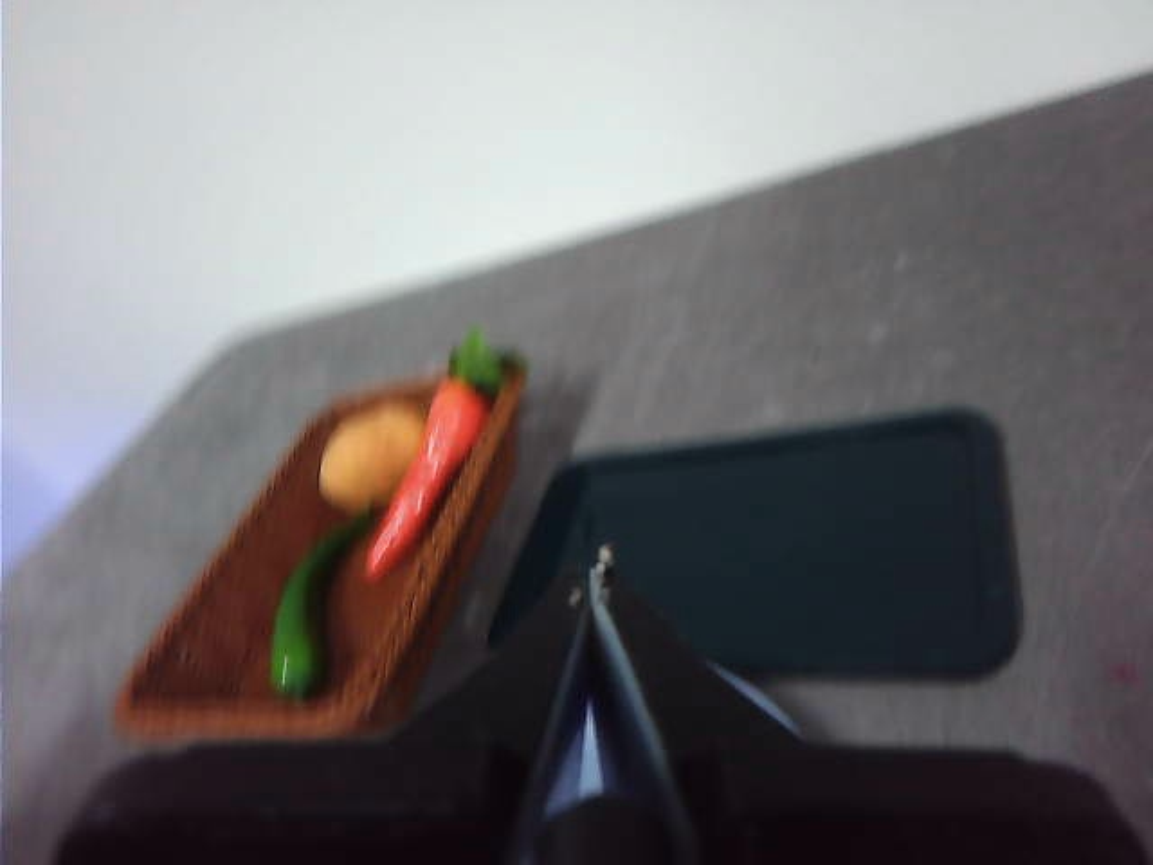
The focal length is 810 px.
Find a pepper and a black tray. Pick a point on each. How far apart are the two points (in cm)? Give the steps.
Pepper: pixel (298, 631), depth ≈ 49.2 cm
Black tray: pixel (847, 550), depth ≈ 39.8 cm
Gap across the image ≈ 30.8 cm
Depth gap = 49.2 − 39.8 = 9.4 cm
Distance = √(gap across the image² + depth gap²) = √(30.8² + 9.4²) = 32.2 cm
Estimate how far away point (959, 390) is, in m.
0.450
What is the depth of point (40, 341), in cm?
105.4
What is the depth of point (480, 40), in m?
0.708
